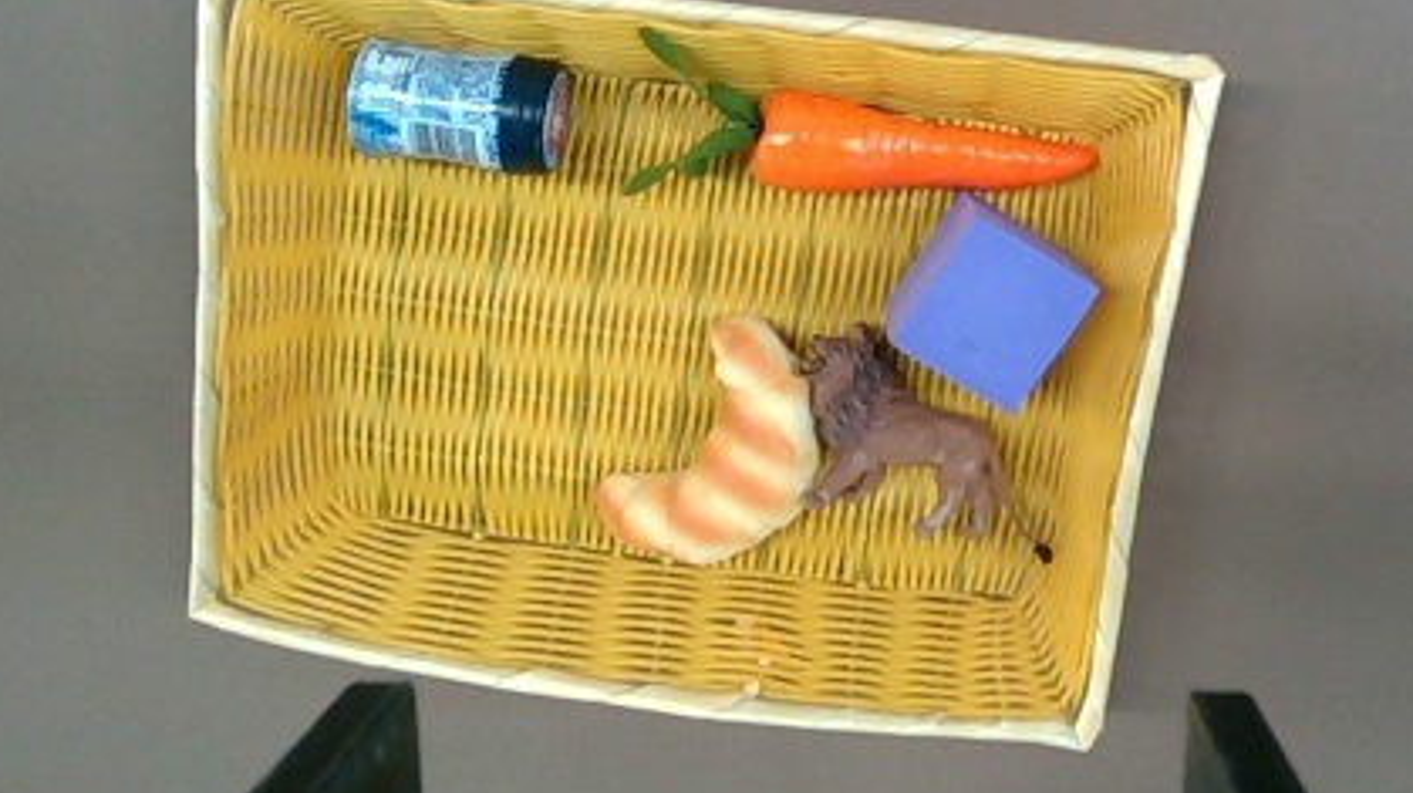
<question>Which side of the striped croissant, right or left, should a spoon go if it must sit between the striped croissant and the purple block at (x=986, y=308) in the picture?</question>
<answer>Right.</answer>
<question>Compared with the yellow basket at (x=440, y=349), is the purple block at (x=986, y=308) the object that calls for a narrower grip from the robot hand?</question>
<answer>Yes.</answer>
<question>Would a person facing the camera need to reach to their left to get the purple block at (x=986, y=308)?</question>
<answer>Yes.</answer>
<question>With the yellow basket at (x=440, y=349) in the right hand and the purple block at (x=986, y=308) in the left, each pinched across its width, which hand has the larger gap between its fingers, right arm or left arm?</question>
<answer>Right arm.</answer>
